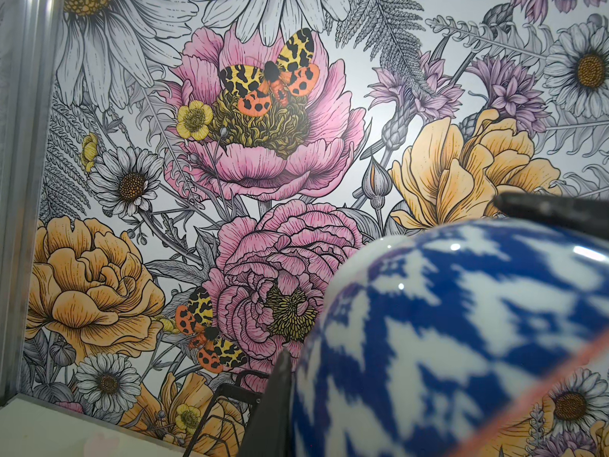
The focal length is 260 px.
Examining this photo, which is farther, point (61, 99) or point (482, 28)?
point (61, 99)

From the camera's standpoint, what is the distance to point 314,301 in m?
0.451

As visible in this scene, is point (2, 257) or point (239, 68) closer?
point (239, 68)

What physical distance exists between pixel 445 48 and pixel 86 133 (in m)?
0.588

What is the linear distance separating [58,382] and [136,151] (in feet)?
1.485

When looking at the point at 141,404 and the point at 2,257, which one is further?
the point at 141,404

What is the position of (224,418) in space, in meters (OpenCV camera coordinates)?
(-0.152, 0.336, 0.498)

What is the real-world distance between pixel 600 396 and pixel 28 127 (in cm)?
103.1

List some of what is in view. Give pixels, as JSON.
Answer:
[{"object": "bowl", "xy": [463, 336]}]

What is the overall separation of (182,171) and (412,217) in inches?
15.22

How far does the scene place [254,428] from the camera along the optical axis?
0.064 m

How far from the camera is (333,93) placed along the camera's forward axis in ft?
1.302

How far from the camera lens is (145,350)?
486 millimetres

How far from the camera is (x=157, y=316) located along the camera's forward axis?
0.473 meters

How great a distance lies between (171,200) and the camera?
436mm

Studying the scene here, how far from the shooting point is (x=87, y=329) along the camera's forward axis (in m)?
0.486

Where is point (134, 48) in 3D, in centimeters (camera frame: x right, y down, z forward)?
(-26.8, -26.7, 39.8)

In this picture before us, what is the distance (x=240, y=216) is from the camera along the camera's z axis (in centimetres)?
43.5
